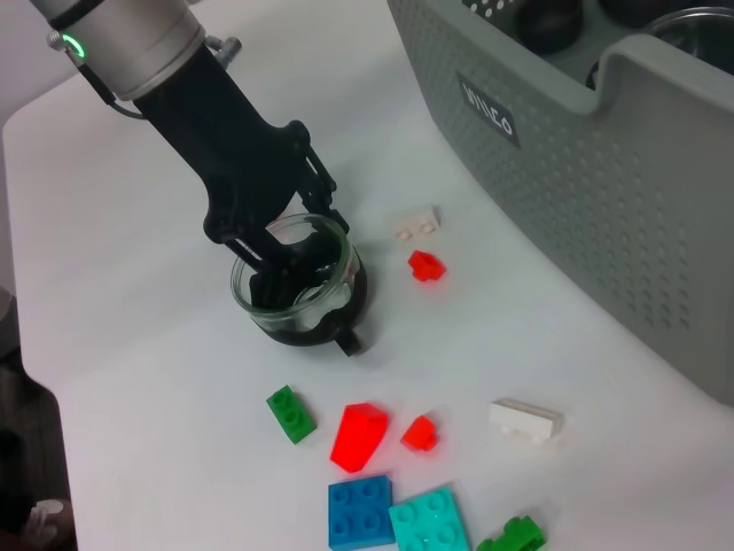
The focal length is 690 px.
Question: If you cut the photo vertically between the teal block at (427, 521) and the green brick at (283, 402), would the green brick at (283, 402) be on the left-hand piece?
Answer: yes

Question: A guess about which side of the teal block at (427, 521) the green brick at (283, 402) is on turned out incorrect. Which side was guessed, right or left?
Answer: right

